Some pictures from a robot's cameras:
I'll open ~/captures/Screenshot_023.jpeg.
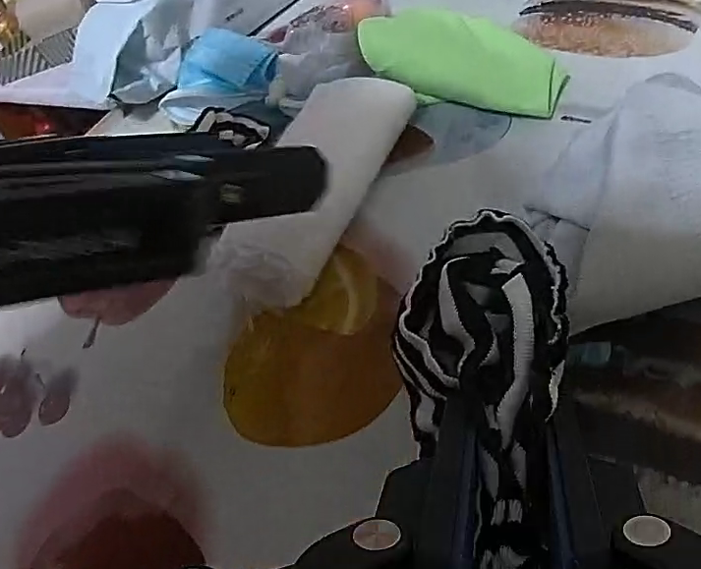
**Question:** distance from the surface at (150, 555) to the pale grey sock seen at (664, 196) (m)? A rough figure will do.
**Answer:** approx. 0.17 metres

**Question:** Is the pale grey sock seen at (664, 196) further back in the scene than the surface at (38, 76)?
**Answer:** no

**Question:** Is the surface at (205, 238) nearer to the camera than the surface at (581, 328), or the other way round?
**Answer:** the surface at (205, 238)

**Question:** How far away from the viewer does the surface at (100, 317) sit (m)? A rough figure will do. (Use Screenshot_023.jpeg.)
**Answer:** approx. 0.24 metres

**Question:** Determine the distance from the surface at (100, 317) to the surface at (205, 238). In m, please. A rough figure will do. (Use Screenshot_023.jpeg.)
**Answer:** approx. 0.15 metres

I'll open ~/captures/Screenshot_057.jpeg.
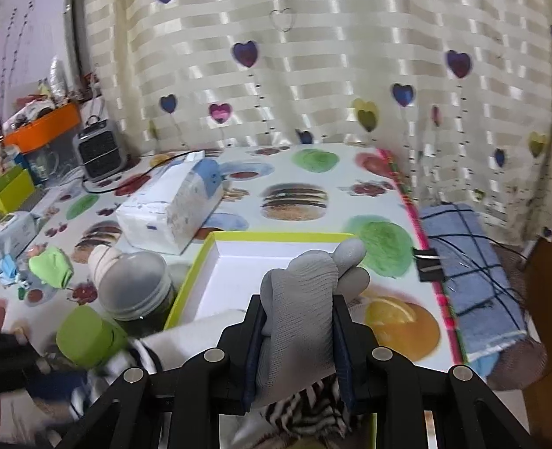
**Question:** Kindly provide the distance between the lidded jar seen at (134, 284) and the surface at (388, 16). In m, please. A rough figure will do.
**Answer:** approx. 0.54 metres

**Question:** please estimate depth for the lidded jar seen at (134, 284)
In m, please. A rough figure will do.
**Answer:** approx. 0.19 metres

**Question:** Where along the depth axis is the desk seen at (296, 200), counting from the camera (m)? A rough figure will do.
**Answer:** approx. 0.37 metres

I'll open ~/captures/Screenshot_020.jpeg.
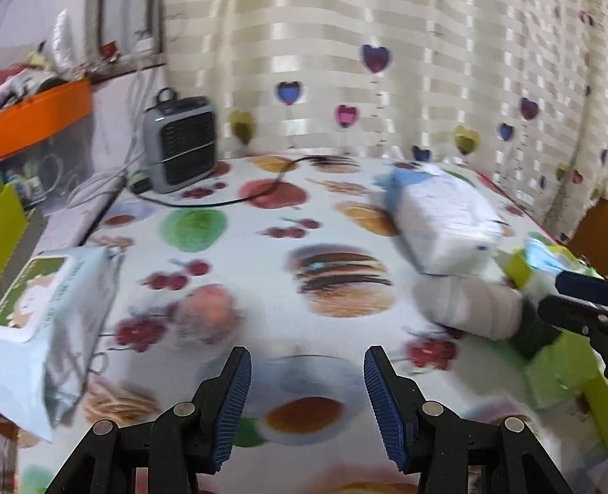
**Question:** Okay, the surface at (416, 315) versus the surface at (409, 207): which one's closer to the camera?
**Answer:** the surface at (416, 315)

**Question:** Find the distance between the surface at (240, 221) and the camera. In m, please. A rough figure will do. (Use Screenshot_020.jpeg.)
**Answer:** approx. 0.33 metres

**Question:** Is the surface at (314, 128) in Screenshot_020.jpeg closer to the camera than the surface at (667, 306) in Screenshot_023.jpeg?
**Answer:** no

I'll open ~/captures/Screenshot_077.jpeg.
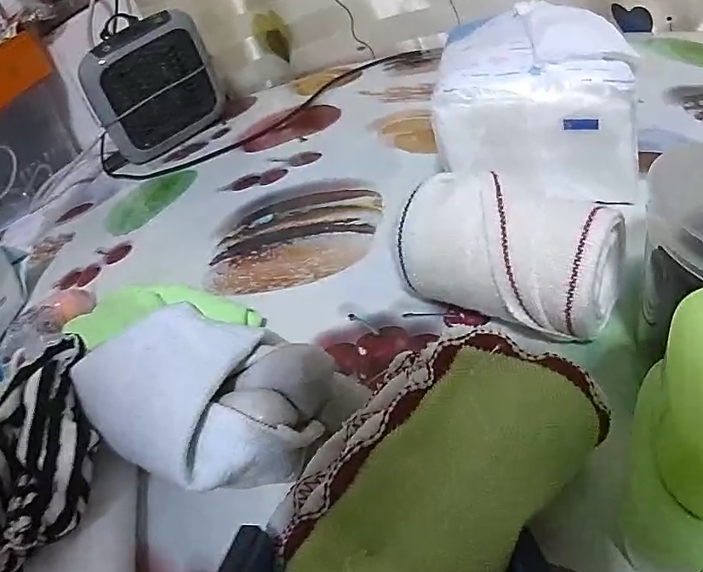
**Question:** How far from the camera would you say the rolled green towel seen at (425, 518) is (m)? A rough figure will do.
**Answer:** approx. 0.09 metres

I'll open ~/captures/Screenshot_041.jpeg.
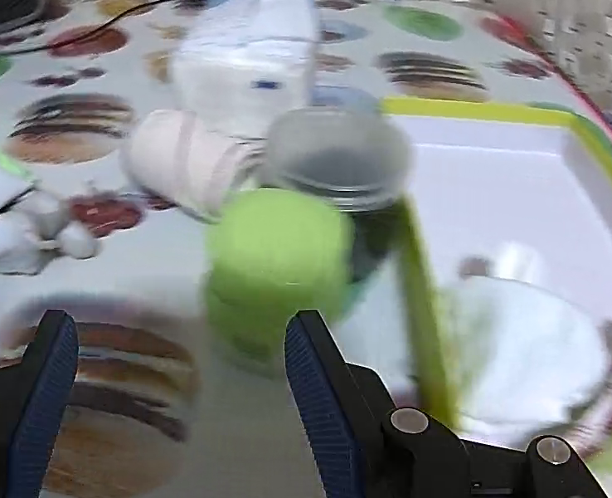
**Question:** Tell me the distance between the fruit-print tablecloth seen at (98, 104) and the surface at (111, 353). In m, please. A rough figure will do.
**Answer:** approx. 0.23 metres

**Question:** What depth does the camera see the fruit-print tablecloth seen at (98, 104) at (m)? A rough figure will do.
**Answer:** approx. 0.35 metres

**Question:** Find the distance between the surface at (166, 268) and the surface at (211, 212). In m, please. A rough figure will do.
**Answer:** approx. 0.04 metres

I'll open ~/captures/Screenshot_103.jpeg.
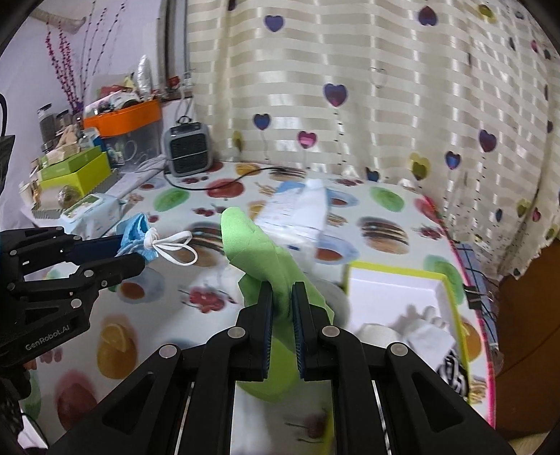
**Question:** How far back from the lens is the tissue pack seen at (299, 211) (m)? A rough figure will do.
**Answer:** approx. 0.27 metres

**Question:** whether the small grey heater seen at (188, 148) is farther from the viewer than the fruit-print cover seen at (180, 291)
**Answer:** yes

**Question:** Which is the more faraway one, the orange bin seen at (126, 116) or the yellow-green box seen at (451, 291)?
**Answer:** the orange bin

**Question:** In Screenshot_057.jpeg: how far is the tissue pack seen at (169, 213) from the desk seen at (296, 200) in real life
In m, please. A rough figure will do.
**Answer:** approx. 0.18 metres

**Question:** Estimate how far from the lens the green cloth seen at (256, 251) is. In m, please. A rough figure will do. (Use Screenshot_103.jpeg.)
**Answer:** approx. 0.12 metres

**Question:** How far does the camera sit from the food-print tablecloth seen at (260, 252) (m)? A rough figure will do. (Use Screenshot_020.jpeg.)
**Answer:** approx. 0.29 metres

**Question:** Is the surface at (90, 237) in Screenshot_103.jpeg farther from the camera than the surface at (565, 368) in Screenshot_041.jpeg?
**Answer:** yes

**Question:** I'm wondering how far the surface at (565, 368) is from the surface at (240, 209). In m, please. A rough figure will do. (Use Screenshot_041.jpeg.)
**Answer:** approx. 0.13 metres

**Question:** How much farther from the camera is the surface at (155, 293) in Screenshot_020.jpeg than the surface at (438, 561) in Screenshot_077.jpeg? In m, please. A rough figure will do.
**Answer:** 0.14 metres

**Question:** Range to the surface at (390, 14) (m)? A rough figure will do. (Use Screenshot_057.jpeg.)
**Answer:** approx. 0.34 metres

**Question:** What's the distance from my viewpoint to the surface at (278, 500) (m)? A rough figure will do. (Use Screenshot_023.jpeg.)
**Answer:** approx. 0.15 metres

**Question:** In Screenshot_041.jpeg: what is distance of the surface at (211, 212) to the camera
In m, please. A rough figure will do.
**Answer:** approx. 0.25 metres

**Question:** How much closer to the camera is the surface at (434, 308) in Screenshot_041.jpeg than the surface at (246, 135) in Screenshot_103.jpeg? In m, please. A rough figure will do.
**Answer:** 0.36 metres

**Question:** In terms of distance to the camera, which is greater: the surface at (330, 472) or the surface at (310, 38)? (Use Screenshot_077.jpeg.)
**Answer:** the surface at (310, 38)

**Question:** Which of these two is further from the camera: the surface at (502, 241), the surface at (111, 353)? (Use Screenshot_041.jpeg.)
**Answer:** the surface at (502, 241)

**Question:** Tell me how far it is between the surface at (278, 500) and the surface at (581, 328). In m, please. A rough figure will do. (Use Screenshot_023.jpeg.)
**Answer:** approx. 0.09 metres

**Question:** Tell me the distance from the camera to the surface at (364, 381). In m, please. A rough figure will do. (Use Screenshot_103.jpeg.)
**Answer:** approx. 0.05 metres

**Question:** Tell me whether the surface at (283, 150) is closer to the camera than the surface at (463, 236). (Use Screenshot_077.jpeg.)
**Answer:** no

